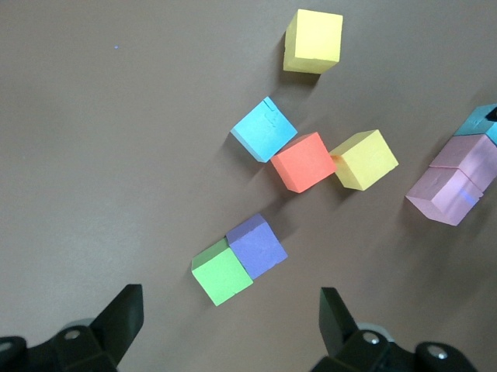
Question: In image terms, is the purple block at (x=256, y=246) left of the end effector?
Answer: No

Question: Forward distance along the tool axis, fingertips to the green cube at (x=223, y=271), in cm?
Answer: 22.8 cm

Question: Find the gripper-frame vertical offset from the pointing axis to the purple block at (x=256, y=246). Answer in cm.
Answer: Down: 3.4 cm

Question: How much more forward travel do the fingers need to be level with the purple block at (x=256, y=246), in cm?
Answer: 23.3 cm

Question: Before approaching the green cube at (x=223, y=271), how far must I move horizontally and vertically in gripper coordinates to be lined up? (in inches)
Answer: Left: 1.0 in and down: 2.6 in

